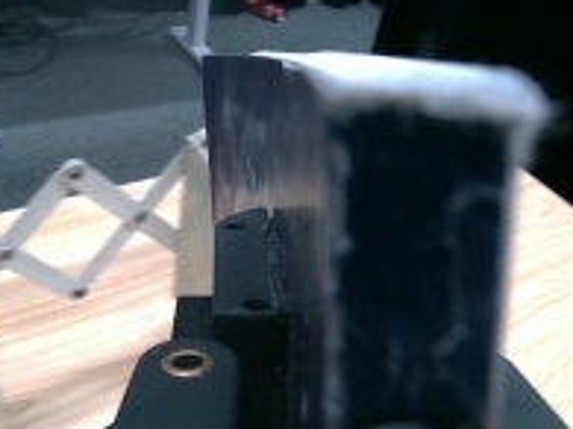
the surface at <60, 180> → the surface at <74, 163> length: 0.5 inches
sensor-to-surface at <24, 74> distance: 70.7 inches
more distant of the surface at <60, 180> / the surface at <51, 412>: the surface at <51, 412>
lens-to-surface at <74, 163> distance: 12.0 inches
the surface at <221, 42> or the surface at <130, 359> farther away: the surface at <221, 42>
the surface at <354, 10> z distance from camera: 107.6 inches
